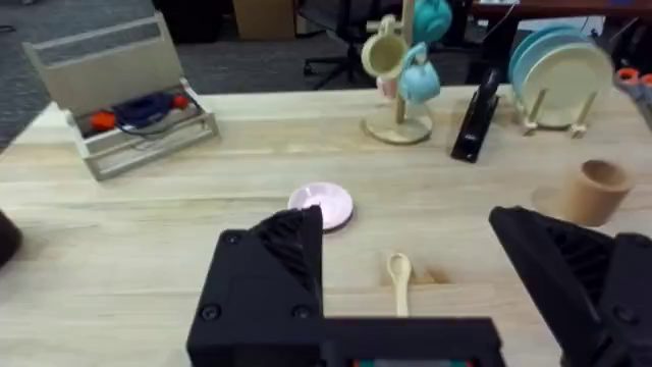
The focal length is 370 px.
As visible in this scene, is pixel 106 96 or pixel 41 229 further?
pixel 106 96

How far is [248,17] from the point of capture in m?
2.947

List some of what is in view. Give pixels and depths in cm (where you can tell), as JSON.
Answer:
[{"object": "pink plate", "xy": [324, 204]}, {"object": "spoon", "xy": [398, 280], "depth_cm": 38.2}]

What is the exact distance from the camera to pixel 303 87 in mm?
2433

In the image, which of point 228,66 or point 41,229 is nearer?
point 41,229

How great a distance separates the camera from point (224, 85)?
247.9 cm

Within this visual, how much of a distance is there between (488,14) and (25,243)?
1439mm

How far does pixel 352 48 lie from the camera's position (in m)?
2.346

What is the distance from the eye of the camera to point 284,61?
8.910ft

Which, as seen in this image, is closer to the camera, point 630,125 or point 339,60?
point 630,125

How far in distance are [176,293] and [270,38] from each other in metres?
2.999

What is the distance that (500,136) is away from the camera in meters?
0.557

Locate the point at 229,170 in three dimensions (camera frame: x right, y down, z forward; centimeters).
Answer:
(-13.0, -2.3, 51.8)

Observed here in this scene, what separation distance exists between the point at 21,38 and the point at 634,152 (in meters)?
4.086

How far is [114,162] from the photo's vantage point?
0.520 m

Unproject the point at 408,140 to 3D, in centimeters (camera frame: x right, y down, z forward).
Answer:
(12.4, -6.9, 54.3)

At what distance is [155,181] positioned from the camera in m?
0.504

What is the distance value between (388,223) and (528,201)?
7.03 inches
